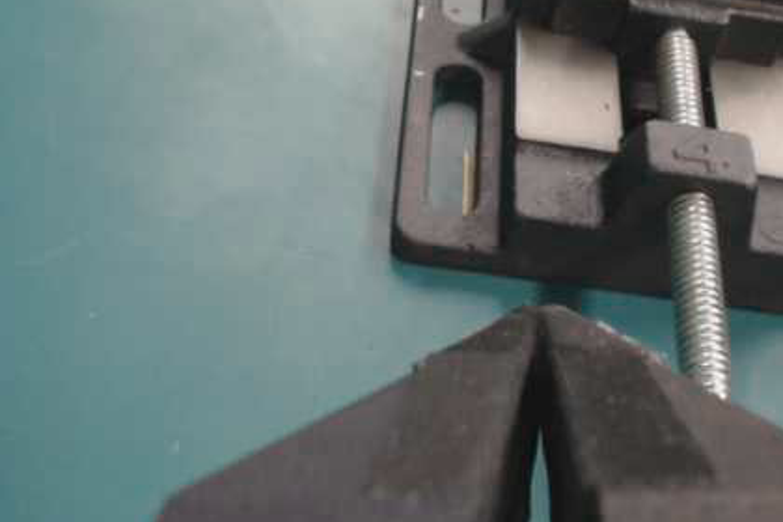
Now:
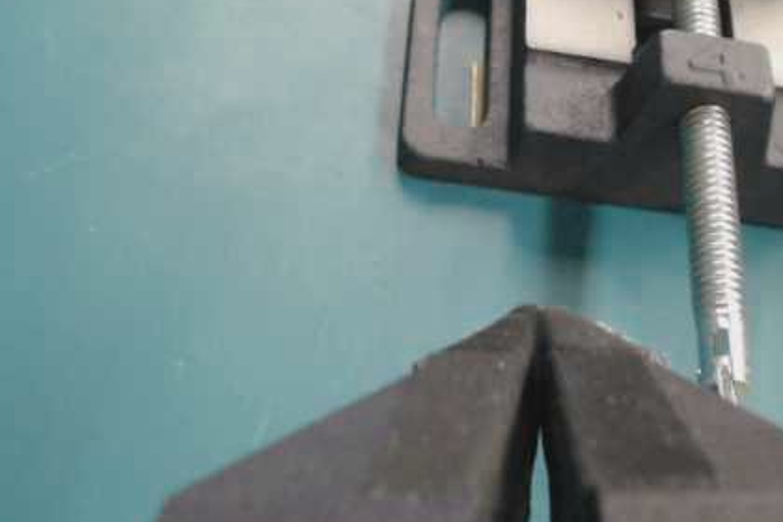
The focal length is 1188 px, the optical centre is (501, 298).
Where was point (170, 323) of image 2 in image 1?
[167, 407]
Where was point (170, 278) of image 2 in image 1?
[167, 363]
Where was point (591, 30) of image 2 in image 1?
[579, 121]
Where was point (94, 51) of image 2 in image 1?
[96, 142]
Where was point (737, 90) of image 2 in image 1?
[721, 178]
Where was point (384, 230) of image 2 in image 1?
[378, 315]
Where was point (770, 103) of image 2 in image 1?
[753, 190]
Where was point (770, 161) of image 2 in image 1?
[755, 246]
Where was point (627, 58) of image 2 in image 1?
[613, 148]
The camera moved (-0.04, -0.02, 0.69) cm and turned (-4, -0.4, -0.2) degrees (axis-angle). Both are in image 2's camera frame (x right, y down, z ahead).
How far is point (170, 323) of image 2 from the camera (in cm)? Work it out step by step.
Match in image 1: (167, 407)
Lens distortion: small
Corrected for the turn = (167, 407) rotated by (4, 0.4, 0.2) degrees = (177, 322)
Disparity in x = 177 - 170 = 7 px, too small to triangulate
Estimated depth ≈ 30.6 cm
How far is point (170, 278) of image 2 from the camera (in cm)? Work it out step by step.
Match in image 1: (167, 363)
Lens distortion: small
Corrected for the turn = (167, 363) rotated by (4, 0.4, 0.2) degrees = (176, 279)
Disparity in x = 176 - 170 = 6 px, too small to triangulate
Estimated depth ≈ 31.4 cm
